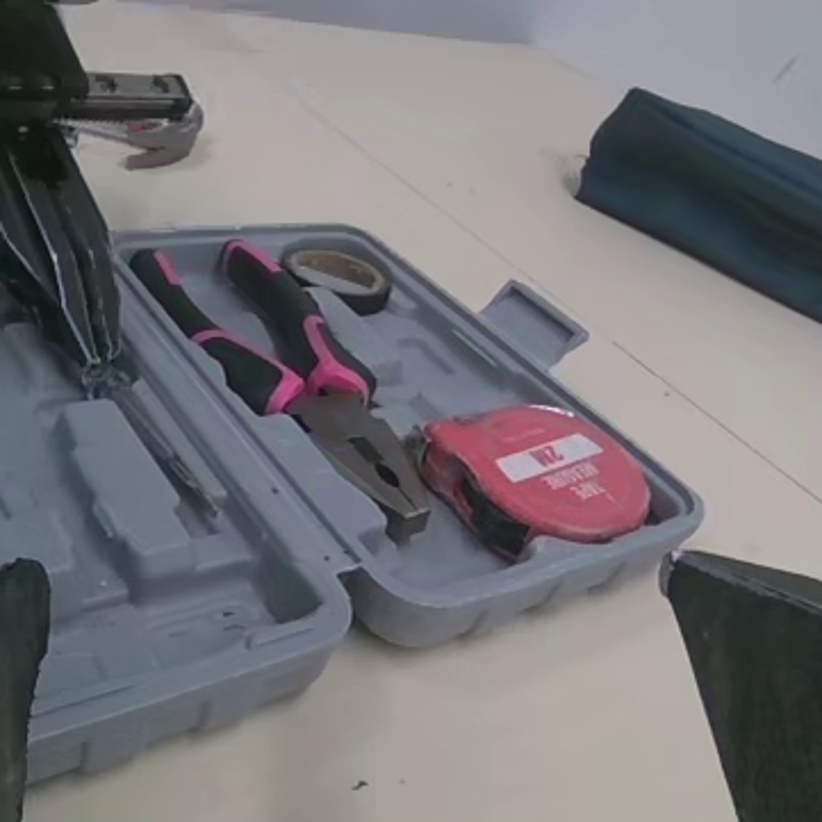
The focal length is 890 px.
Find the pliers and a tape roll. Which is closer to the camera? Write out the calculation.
Pliers: pixel (315, 383), depth: about 28.1 cm
Tape roll: pixel (326, 269), depth: about 36.9 cm
Compare the depths: 28.1 < 36.9
Closer to the camera: pliers
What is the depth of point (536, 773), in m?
0.203
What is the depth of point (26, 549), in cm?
19.8
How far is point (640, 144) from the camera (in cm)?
53.1
